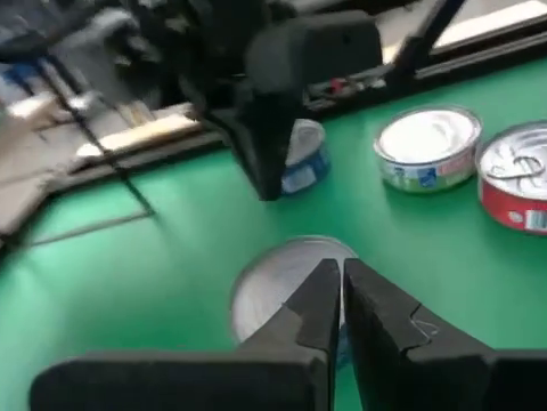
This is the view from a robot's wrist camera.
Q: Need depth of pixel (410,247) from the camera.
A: around 25.0 centimeters
